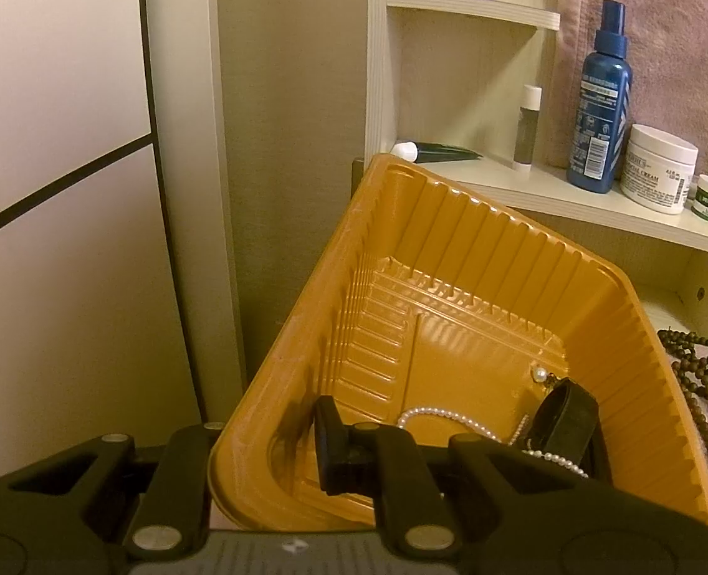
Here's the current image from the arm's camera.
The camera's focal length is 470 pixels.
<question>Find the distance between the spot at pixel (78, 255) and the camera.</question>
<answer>approximately 13.2 inches</answer>
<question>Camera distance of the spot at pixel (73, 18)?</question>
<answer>approximately 10.3 inches</answer>
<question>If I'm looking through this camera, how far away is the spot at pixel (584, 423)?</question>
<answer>approximately 8.3 inches</answer>
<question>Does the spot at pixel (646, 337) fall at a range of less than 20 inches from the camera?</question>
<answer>yes</answer>
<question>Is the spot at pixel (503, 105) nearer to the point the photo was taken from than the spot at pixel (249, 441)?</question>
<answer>no</answer>
